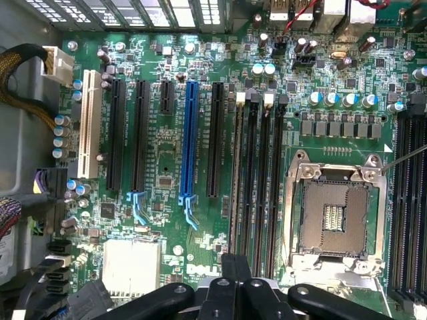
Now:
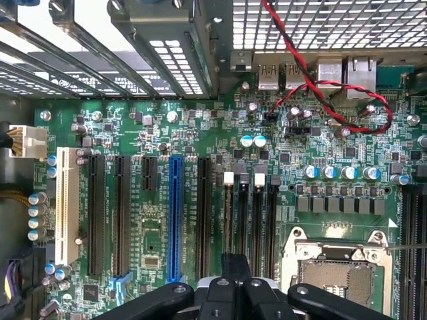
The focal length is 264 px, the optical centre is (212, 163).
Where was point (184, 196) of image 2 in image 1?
[198, 121]
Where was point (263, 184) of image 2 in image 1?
[272, 104]
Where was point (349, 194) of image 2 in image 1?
[349, 121]
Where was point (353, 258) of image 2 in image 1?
[351, 179]
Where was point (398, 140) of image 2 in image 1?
[395, 73]
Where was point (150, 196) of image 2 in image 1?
[167, 121]
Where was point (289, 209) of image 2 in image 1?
[294, 133]
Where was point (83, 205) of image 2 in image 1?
[103, 128]
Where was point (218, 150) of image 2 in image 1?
[231, 79]
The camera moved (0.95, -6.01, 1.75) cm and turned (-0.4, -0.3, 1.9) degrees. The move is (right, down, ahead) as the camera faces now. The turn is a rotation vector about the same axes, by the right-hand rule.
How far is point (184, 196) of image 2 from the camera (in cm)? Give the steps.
In image 1: (198, 121)
Lens distortion: small
Without the rotation = (198, 121) rotated by (0.4, 0.3, -1.9) degrees = (198, 120)
Parallax in y = 120 - 196 = -76 px
Pixels from centre = 120 - 163 = -43 px
Depth = (focal length * move down - pixels from centre * move ahead) / parallax = (264 * (-6.01) - (-43) * 1.75) / (-76) = (-1586.64 - (-75.25)) / (-76) = -1511.39 / (-76) = 19.9 cm
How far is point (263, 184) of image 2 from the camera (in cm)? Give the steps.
In image 1: (272, 104)
Lens distortion: small
Without the rotation = (272, 104) rotated by (0.4, 0.3, -1.9) degrees = (272, 100)
Parallax in y = 100 - 184 = -84 px
Pixels from centre = 100 - 163 = -63 px
Depth = (focal length * move down - pixels from centre * move ahead) / parallax = (264 * (-6.01) - (-63) * 1.75) / (-84) = (-1586.64 - (-110.25)) / (-84) = -1476.39 / (-84) = 17.6 cm
